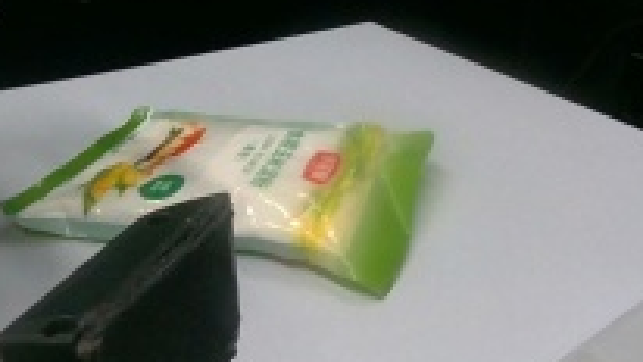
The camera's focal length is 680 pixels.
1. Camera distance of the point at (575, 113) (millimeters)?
575 mm
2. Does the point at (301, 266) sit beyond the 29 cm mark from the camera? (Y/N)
Y
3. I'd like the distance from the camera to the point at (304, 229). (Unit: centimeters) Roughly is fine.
37 cm
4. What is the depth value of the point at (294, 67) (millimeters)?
661 mm
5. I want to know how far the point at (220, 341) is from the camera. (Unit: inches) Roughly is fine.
4 in
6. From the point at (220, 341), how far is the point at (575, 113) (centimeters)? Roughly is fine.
54 cm
